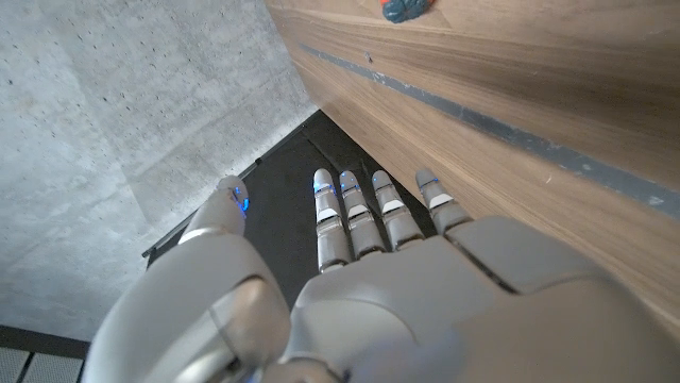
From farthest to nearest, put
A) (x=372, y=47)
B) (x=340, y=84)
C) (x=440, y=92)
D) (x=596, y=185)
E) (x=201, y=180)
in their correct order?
(x=201, y=180) → (x=340, y=84) → (x=372, y=47) → (x=440, y=92) → (x=596, y=185)

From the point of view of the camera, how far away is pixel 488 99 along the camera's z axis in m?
0.219

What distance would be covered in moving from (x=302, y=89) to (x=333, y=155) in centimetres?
35.9

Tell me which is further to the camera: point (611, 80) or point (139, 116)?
point (139, 116)

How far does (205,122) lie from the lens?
2.990 feet

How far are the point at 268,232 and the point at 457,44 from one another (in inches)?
25.45

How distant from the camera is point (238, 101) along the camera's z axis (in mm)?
922

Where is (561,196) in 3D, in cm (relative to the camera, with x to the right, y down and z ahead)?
(19.8, -0.1, 20.7)

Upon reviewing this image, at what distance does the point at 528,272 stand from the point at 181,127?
1069mm

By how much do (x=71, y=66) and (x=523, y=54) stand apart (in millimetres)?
1082

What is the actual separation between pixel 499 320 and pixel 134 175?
117.5cm

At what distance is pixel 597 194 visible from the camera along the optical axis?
17.9 cm

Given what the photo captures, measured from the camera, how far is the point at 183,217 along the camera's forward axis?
1.069 m

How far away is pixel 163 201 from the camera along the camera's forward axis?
99.8cm

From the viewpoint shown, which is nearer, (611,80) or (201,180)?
(611,80)

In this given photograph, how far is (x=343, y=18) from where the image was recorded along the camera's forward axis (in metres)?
0.378

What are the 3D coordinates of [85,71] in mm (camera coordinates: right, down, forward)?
(-751, -349, 713)

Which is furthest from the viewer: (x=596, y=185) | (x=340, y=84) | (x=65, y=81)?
(x=65, y=81)

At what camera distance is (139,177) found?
916 mm

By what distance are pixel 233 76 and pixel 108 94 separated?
0.383 meters

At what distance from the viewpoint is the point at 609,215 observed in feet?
0.591

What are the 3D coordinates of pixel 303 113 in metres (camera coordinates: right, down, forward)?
(-0.139, -0.344, 1.047)

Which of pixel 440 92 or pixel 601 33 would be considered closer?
pixel 601 33
